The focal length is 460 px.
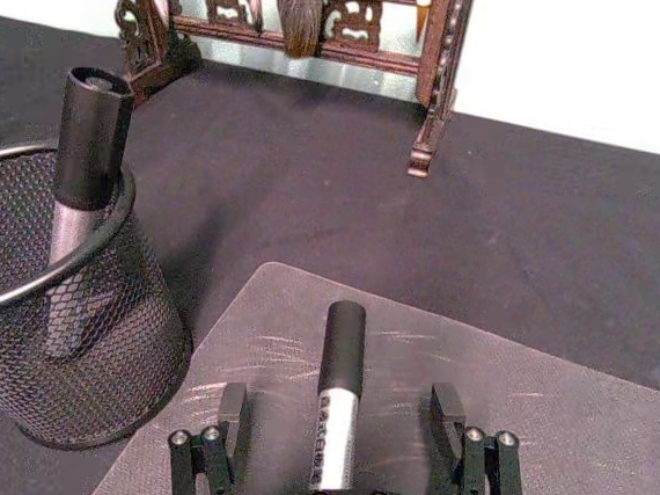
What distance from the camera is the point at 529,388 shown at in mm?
209

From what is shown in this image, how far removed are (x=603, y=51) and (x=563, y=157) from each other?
0.074 meters

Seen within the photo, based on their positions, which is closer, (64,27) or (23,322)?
(23,322)

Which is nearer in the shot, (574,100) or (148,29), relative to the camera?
(574,100)

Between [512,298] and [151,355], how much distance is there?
0.183m

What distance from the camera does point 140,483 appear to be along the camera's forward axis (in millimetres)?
177

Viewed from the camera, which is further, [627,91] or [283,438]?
[627,91]

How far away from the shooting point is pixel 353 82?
411mm

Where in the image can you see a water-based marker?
(339, 392)

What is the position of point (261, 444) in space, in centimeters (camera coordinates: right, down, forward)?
(-2.9, 8.3, 18.9)

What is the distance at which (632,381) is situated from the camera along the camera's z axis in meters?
0.213

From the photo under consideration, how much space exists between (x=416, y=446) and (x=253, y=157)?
230mm

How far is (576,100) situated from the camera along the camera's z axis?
345 millimetres

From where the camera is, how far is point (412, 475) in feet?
0.596

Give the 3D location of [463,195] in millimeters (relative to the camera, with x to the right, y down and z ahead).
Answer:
(90, -35, 308)

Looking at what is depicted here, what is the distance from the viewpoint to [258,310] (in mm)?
238

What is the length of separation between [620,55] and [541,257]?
0.164 m

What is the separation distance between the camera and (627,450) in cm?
19.0
